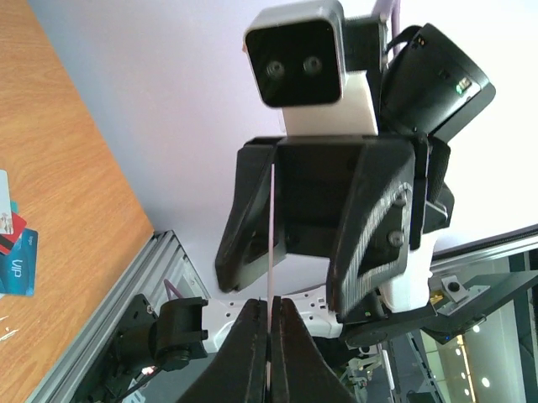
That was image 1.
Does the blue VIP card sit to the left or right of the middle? left
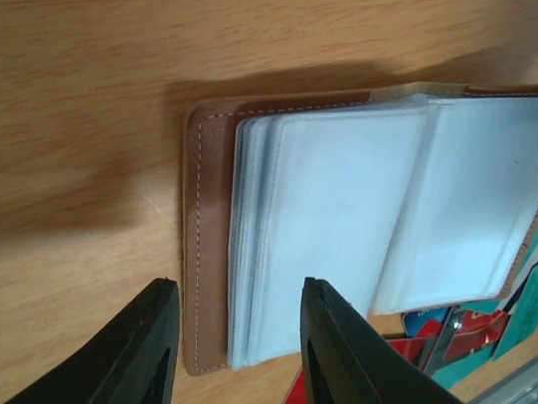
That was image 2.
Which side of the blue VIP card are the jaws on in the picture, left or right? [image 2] left
